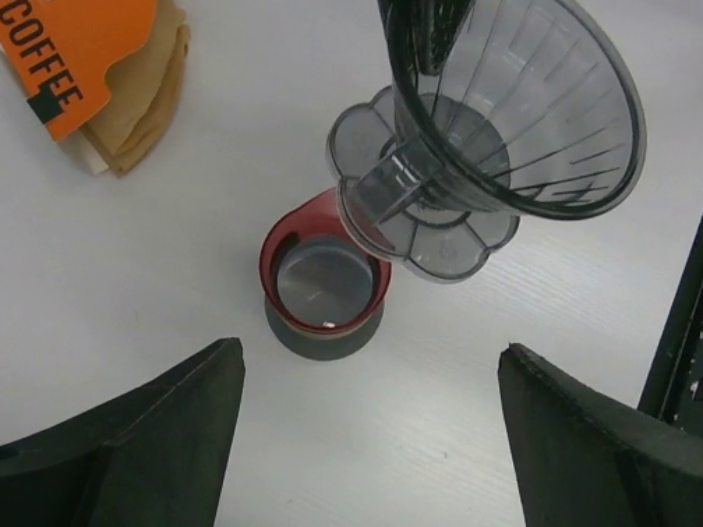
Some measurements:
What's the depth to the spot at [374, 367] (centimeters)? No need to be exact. 41 centimeters
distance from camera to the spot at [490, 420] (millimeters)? 410 millimeters
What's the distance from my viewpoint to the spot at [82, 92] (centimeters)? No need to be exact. 39 centimeters
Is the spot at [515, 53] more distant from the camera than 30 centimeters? no
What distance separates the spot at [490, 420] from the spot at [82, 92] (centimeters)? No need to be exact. 38 centimeters
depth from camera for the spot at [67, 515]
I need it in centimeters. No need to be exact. 7 centimeters
